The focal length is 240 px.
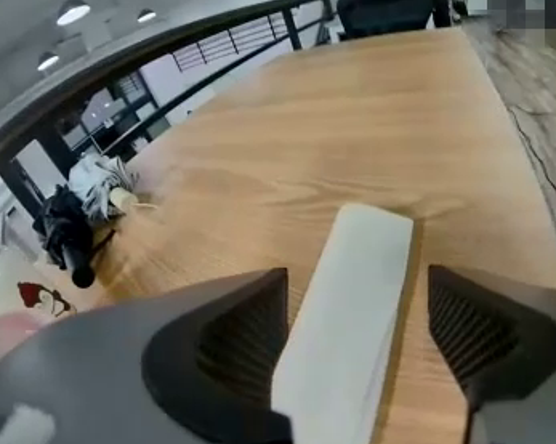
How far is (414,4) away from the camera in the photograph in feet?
2.012

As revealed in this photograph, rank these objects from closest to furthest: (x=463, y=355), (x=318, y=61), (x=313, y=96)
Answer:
1. (x=463, y=355)
2. (x=313, y=96)
3. (x=318, y=61)

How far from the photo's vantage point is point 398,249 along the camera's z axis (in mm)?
169

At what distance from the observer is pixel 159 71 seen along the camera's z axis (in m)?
7.233

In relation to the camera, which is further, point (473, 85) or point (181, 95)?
point (181, 95)

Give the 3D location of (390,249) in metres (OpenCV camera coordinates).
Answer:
(0.082, 0.024, 0.173)

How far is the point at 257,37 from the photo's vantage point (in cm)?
581.6

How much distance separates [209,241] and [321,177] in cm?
14.5

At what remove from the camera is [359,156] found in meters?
0.270

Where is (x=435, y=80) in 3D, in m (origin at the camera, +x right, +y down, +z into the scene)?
(0.269, -0.245, 0.311)

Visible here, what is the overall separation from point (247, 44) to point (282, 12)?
6.273 metres

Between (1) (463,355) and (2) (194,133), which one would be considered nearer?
(1) (463,355)

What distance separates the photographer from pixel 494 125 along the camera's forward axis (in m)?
0.193

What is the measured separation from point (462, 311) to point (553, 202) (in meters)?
1.269

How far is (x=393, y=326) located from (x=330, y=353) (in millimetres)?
43

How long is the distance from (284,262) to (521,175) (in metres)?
0.240

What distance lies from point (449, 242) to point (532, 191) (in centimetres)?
9.8

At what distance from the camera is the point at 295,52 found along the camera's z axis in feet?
2.894

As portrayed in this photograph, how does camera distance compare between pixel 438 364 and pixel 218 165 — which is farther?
pixel 218 165

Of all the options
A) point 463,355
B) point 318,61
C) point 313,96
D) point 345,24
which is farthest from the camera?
point 345,24

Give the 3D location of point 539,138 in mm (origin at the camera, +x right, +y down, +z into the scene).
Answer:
(1491, -391, 797)

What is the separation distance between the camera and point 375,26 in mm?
751

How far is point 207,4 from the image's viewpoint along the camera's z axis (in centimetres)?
526.9
